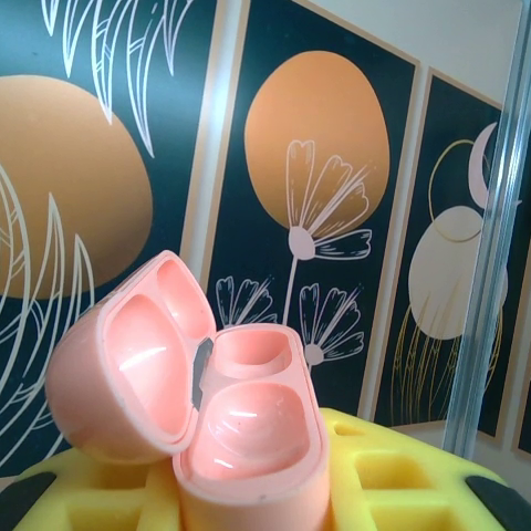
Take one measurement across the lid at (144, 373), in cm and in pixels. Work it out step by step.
Physical span ≈ 2.4 cm
Edges: (91, 310), (193, 432)
Apparent span = √((193 - 91)² + (432 - 310)²) = 159 px
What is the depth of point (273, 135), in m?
0.582
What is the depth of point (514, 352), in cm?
80.3
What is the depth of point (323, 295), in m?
0.660
